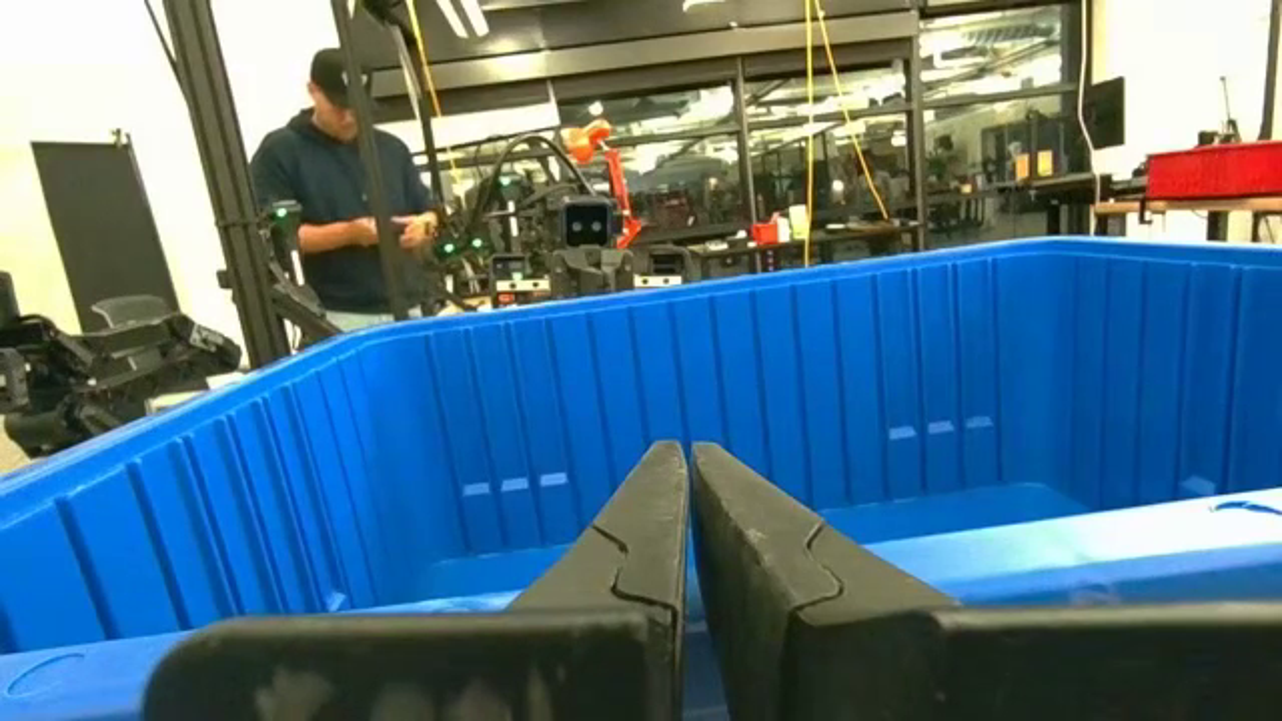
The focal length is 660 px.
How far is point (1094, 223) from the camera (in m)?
3.628
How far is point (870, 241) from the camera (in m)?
5.158
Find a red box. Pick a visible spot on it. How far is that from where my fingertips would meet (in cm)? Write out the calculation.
Where the fingertips would meet: at (700, 465), depth ~ 10.9 cm
Red box: at (1216, 171), depth ~ 274.6 cm
Ahead = object depth - fingertip depth = 274.6 - 10.9 = 263.7 cm
Right of the fingertips ~ 245.8 cm
Down from the fingertips ~ -79.7 cm
Total distance = sqrt(ahead**2 + right**2 + down**2) = sqrt(263.7**2 + 245.8**2 + (-79.7)**2) = 369.2 cm
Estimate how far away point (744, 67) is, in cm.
504.5
